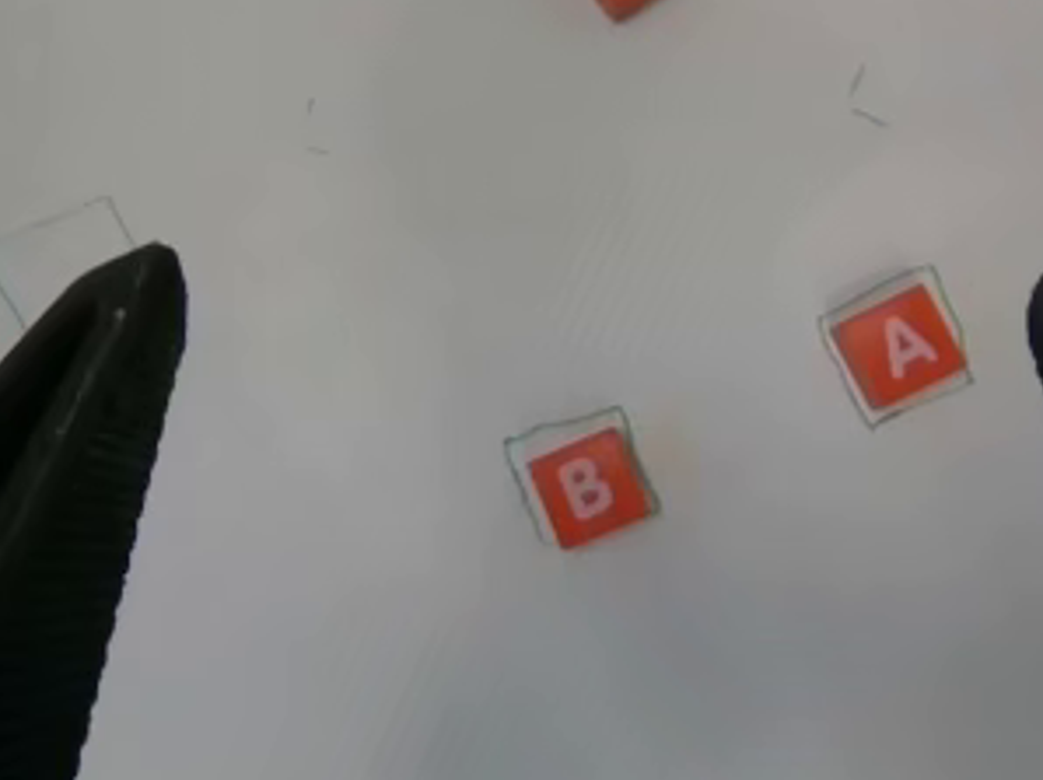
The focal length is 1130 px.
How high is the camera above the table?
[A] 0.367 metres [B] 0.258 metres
[A] 0.367 metres
